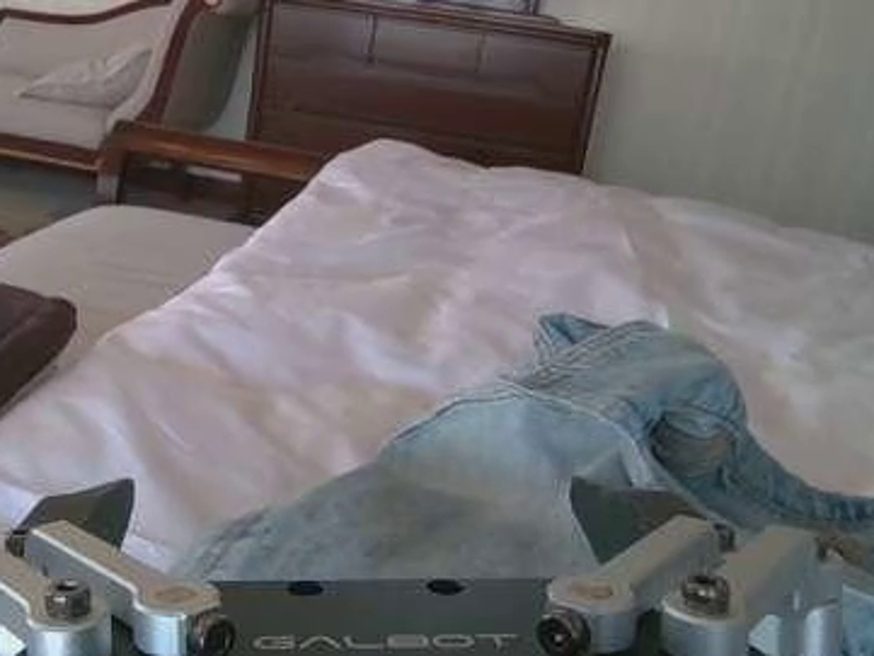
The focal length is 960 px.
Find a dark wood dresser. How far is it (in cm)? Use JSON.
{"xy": [485, 85], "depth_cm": 314.1}
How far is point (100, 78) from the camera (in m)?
3.191
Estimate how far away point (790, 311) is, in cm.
107.6
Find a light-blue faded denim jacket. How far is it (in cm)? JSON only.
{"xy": [630, 405], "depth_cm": 36.9}
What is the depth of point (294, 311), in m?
0.801
